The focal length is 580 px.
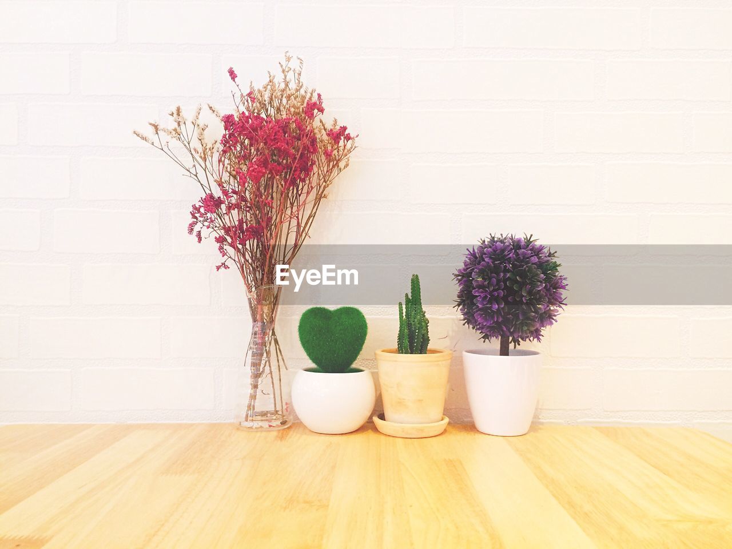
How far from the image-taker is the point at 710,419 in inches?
43.5

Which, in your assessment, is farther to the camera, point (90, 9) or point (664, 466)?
point (90, 9)

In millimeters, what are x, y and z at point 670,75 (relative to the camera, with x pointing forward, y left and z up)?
(1099, -581, 380)

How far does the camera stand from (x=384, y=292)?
3.62ft

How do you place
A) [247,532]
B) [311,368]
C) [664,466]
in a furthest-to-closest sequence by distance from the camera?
[311,368]
[664,466]
[247,532]

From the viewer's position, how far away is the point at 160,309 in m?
1.10

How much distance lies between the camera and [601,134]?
110 cm

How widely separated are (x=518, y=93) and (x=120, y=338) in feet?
2.91

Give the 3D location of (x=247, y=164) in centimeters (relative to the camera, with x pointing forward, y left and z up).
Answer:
(95, 20, 18)

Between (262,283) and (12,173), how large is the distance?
539 mm

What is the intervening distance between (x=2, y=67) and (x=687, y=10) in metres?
1.30

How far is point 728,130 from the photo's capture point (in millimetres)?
1101

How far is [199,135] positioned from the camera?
1011 millimetres

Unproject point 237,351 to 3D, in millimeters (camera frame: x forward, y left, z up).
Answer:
(1099, 245, -148)

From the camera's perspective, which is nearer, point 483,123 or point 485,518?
point 485,518

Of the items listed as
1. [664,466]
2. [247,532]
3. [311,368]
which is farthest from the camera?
[311,368]

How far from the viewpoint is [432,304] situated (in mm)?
1100

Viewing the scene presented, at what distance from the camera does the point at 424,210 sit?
110cm

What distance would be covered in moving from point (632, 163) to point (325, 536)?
89 centimetres

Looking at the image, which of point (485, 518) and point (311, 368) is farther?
point (311, 368)

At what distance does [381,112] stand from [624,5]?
51 centimetres

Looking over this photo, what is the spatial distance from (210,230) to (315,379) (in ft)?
1.16

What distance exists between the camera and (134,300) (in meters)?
1.10
